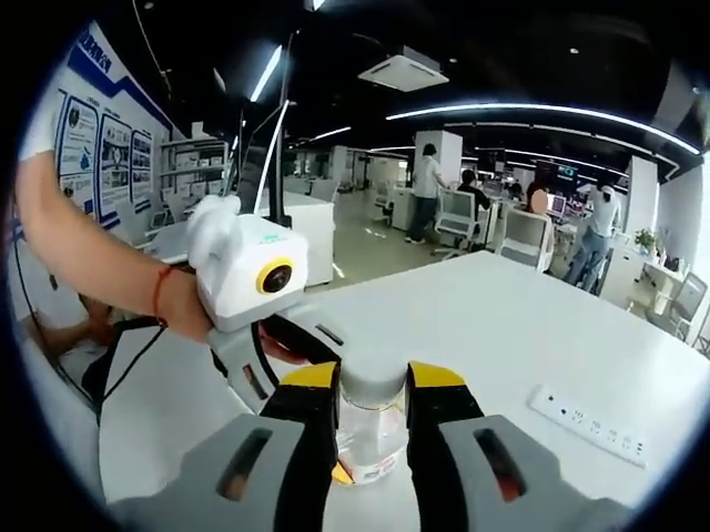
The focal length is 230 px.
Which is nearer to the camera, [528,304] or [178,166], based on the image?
[528,304]

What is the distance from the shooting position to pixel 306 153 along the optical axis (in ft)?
15.096

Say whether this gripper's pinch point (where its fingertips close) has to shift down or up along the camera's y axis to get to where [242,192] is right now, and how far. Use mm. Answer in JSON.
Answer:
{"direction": "up", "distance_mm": 209}

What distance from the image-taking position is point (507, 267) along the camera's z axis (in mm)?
734

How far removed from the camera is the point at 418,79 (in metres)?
2.553

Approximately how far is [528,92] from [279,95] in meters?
4.079

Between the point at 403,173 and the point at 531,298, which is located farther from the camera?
the point at 403,173

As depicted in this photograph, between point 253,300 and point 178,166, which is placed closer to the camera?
point 253,300

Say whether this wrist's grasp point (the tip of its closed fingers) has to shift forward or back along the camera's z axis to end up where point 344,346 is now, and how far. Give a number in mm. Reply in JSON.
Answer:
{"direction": "forward", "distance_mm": 47}

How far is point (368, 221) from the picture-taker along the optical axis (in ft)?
15.031

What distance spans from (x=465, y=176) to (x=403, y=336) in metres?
2.953

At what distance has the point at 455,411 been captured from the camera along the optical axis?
6.2 cm

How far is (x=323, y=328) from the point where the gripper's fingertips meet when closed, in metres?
0.067

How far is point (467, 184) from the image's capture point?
273.5 cm

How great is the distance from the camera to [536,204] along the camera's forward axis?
158.5cm

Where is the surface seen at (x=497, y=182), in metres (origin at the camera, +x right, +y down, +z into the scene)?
(1.896, -1.108, 2.926)

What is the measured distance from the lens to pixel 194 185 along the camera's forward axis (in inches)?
125.09

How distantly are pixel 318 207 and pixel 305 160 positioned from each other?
3.429m

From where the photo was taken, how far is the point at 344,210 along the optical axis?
15.077 ft

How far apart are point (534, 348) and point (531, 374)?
0.076 meters

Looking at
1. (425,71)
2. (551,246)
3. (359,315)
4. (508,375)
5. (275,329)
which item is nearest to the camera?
(275,329)

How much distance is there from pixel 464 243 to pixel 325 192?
1.947 metres

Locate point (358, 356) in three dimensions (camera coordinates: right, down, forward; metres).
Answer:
(-0.004, 0.048, 0.107)

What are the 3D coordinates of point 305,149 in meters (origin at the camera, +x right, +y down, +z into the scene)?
(-1.353, -2.367, 4.570)

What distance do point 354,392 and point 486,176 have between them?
382.8 centimetres

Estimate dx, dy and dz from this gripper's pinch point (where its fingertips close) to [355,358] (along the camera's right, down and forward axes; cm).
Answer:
(-1.7, -0.7, -2.2)

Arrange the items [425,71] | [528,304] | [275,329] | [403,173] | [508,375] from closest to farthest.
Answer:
[275,329], [508,375], [528,304], [425,71], [403,173]
